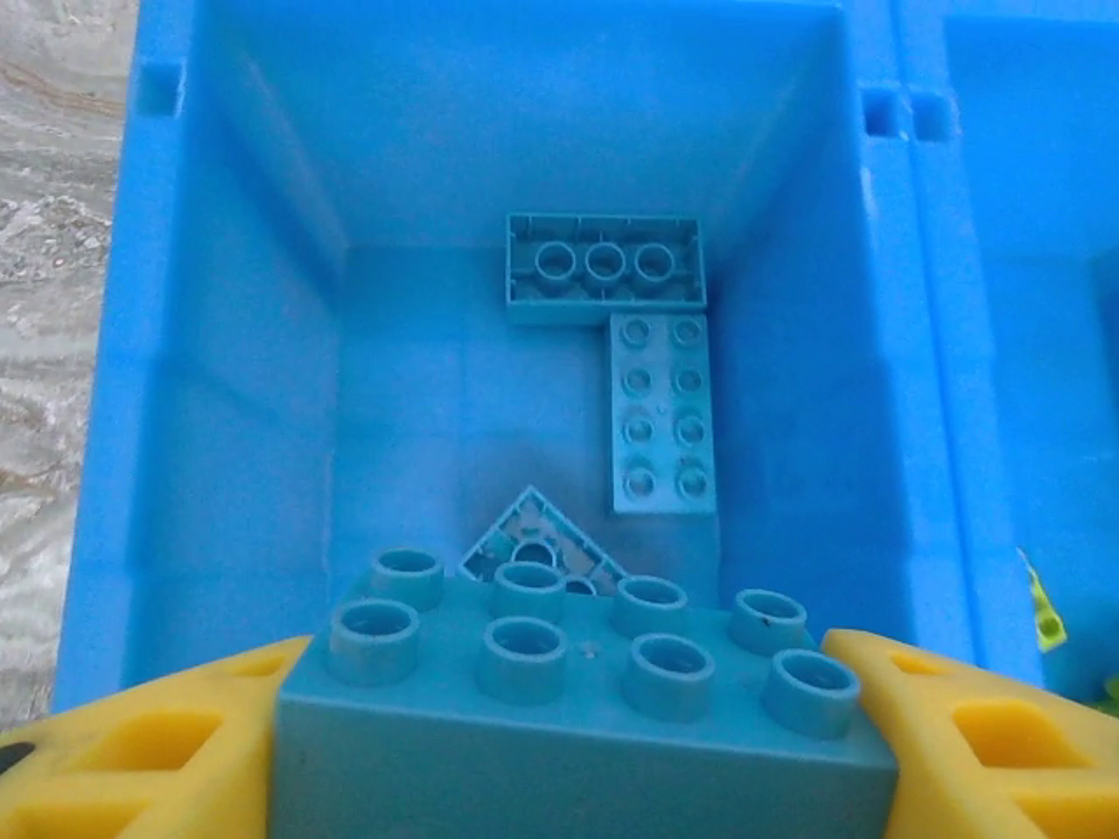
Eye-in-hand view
Question: Quick check: is the studs-up brick located at 663,415 too wide for fingers that open to 1cm?
(a) Yes (b) No
Answer: a

Question: Hey, can you tell me whether the light blue brick located at 577,736 is closer to the camera or farther from it than the studs-up brick located at 663,415?
(a) farther (b) closer
Answer: b

Question: The light blue brick located at 577,736 is staying where it is; to get the upturned brick located at 604,266 there, must it go farther from the camera or closer to it?
(a) closer (b) farther
Answer: a

Question: When the studs-up brick located at 663,415 is moved to the light blue brick located at 577,736, is the motion up or down in the image?
(a) up (b) down
Answer: b

Question: With the upturned brick located at 604,266 as the fixed target, is the studs-up brick located at 663,415 moved down or up in the image?
(a) up (b) down
Answer: a

